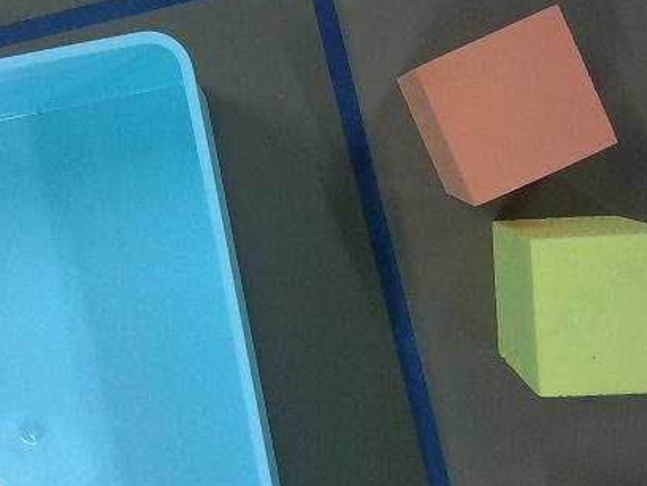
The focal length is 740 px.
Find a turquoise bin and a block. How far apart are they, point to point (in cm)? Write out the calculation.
Turquoise bin: at (15, 334), depth ≈ 36.0 cm
Block: at (505, 108), depth ≈ 29.8 cm
Offset across the image ≈ 24.6 cm
Depth offset = 36.0 - 29.8 = 6.2 cm
Distance = √(offset across the image² + depth offset²) = √(24.6² + 6.2²) = 25.4 cm
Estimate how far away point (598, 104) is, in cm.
29.7
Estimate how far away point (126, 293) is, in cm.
35.9
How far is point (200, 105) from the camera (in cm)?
26.5
